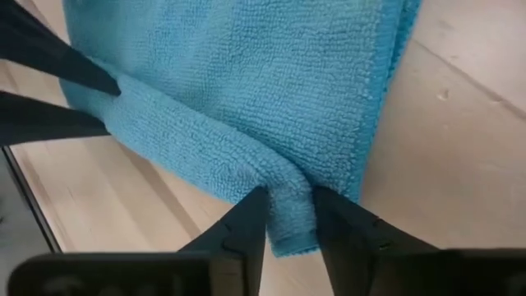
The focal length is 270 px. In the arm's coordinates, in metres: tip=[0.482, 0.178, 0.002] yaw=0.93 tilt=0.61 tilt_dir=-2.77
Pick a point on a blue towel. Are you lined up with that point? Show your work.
Blue towel: at (252, 76)
Going straight down, the gripper lands at: (289, 194)
Error right in the image ≈ -0.018 m
Error up in the image ≈ 0.049 m
Image right, in the arm's axes = (cos(yaw), sin(yaw)) = (cos(0.93), sin(0.93)) = (0.598, 0.802)
Image up, in the arm's axes = (-sin(yaw), cos(yaw)) = (-0.802, 0.598)
Move = error right · image right + error up · image up = -0.018 · (0.598, 0.802) + 0.049 · (-0.802, 0.598) = (-0.050, 0.015) m
Goal = tip + move = (0.482, 0.178) + (-0.050, 0.015) = (0.432, 0.193) m
Length of the move = √((-0.050)² + 0.015²) = 0.052 m
Lined up (within 0.02 m)? 0.052 ≥ 0.02, so no
